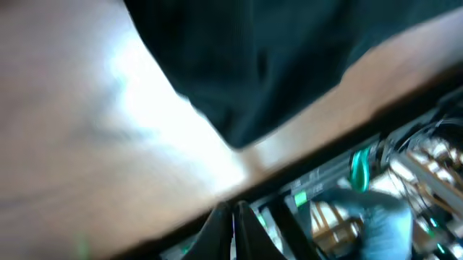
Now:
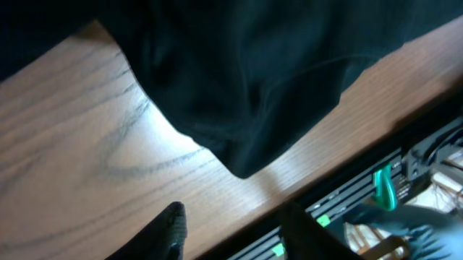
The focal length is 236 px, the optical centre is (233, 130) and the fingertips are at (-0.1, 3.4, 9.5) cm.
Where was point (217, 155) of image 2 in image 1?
[213, 124]
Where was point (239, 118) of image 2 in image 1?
[244, 84]
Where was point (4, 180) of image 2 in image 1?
out of view
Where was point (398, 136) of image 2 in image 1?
[380, 121]
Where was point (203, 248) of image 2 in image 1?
[183, 217]
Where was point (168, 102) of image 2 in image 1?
[171, 60]
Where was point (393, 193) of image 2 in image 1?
[366, 176]
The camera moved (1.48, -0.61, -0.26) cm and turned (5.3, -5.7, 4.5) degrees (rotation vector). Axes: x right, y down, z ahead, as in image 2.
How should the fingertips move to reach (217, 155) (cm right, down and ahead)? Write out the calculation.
Same point in image 1: (213, 124)
Lens distortion: small
With the camera's turn undone = (213, 124) rotated by (-5.3, 5.7, -4.5) degrees = (237, 146)
Shift in x = 237 − 217 = 20 px
Pixels from centre = 237 − 233 = 4 px
Depth = (focal length × move right − pixels from centre × move ahead) / shift = (236 × 1.48 − 4 × (-0.26)) / 20 = (349.28 − (-1.04)) / 20 = 350.32 / 20 = 17.5 cm
Right of the camera = (x − centre x) × depth / focal length = (217 − 233) × 17.5 / 236 = -1.2 cm
Down from the camera = (y − centre y) × depth / focal length = (155 − 130) × 17.5 / 236 = 1.9 cm
Offset = (right, down, depth) − fingertips = (-1.2, 1.9, 17.5) − (-0.1, 3.4, 9.5) = (-1.1, -1.5, 8.0) cm
Between the fingers? no
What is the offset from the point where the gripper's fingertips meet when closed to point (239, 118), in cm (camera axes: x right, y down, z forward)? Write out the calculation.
Same point in image 1: (244, 84)
Lens distortion: small
With the camera's turn undone = (244, 84) rotated by (-5.3, 5.7, -4.5) degrees = (265, 104)
Shift in x = 265 − 239 = 26 px
Pixels from centre = 265 − 233 = 32 px
Depth = (focal length × move right − pixels from centre × move ahead) / shift = (236 × 1.48 − 32 × (-0.26)) / 26 = (349.28 − (-8.32)) / 26 = 357.6 / 26 = 13.8 cm
Right of the camera = (x − centre x) × depth / focal length = (239 − 233) × 13.8 / 236 = 0.4 cm
Down from the camera = (y − centre y) × depth / focal length = (118 − 130) × 13.8 / 236 = -0.7 cm
Offset = (right, down, depth) − fingertips = (0.4, -0.7, 13.8) − (-0.1, 3.4, 9.5) = (0.5, -4.1, 4.3) cm
Between the fingers? no
